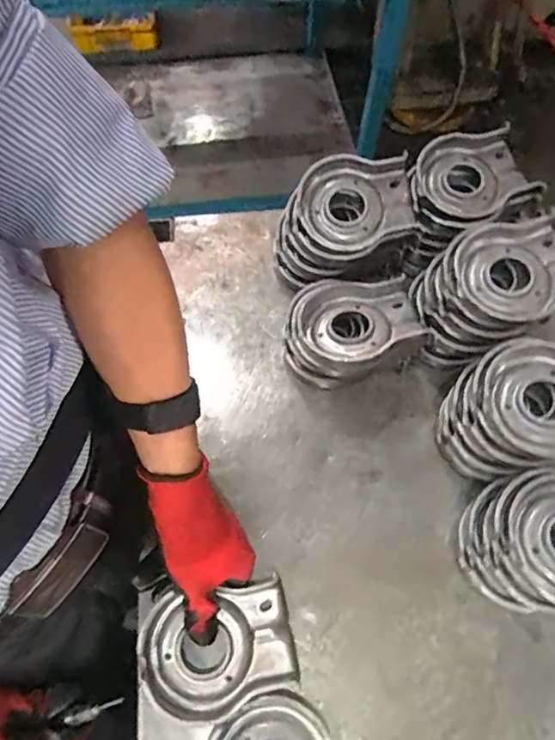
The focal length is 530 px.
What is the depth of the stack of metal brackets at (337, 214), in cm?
59.6
